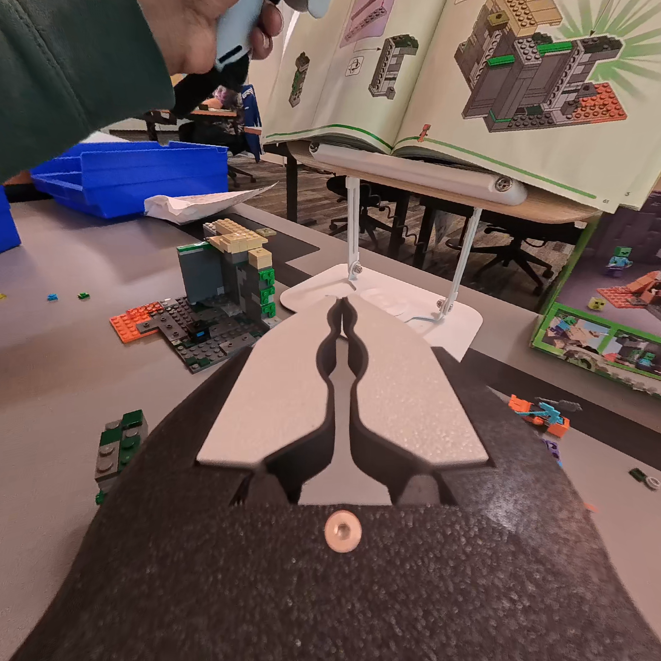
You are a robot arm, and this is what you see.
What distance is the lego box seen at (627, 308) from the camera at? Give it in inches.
Depth: 10.8 inches.
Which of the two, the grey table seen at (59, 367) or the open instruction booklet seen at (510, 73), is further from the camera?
Looks like the grey table.
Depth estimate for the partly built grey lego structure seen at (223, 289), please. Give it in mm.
Somewhere near 368 millimetres.
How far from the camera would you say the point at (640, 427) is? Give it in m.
0.260 metres or so.
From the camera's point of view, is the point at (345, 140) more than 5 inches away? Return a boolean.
true
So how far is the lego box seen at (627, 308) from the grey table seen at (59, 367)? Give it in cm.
roughly 51.7 centimetres
